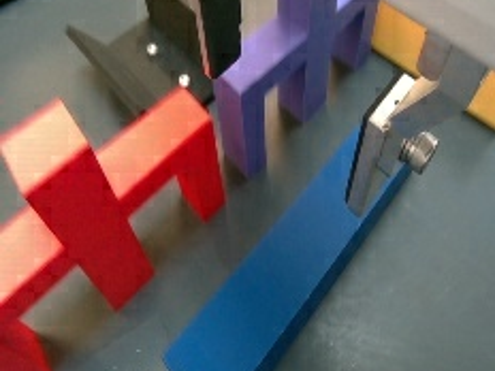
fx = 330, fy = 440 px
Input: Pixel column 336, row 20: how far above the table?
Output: 2.4 inches
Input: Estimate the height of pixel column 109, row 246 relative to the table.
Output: 1.8 inches
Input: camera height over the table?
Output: 8.1 inches
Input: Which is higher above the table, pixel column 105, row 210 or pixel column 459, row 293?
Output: pixel column 105, row 210
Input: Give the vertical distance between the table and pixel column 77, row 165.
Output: 3.7 inches
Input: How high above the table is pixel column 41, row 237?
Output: 2.6 inches
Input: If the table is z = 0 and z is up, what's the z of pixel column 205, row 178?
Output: 1.3 inches
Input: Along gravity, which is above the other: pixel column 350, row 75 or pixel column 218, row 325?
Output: pixel column 218, row 325
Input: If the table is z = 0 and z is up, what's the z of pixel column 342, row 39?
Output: 0.7 inches
